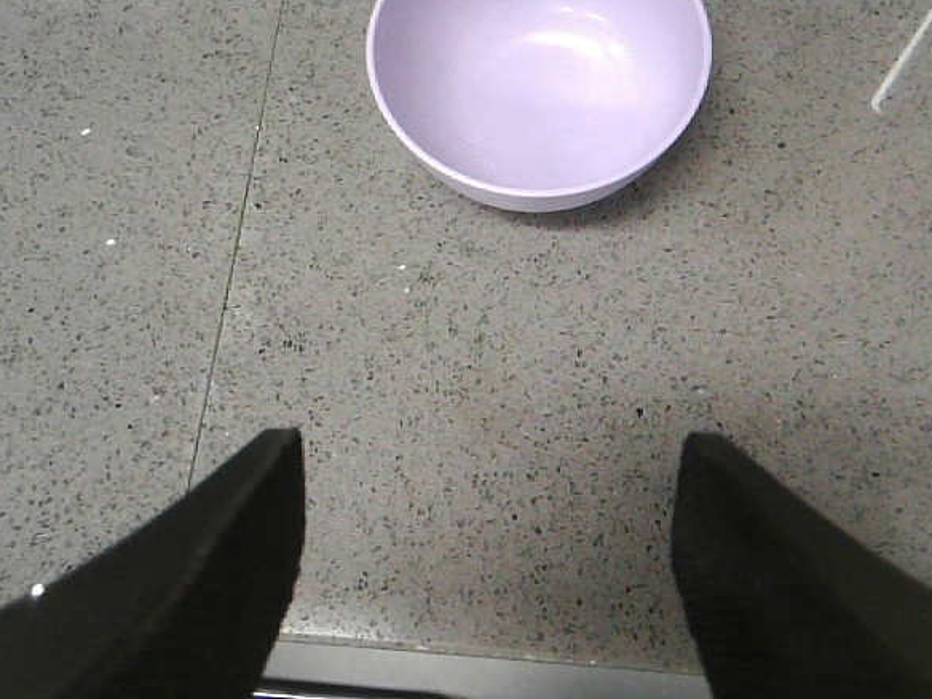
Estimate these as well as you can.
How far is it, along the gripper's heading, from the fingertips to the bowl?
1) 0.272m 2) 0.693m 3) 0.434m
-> 1) 0.272m
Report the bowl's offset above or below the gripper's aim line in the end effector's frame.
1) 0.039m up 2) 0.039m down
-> 1) 0.039m up
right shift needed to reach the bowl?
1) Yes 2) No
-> 1) Yes
